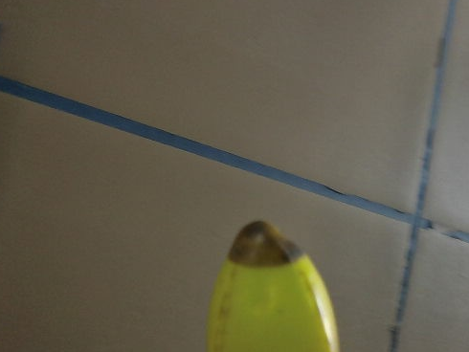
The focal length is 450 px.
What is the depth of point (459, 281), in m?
0.482
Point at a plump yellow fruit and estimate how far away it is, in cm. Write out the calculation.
Location: (272, 327)
Endpoints: (210, 310), (332, 310)
Apparent span = 332 - 210 = 122 px
Physical span ~ 3.6 cm
Distance = focal length * physical span / apparent span = 450 * 3.6 / 122 = 13.3 cm
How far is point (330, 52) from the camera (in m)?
0.414
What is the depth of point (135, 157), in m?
0.342
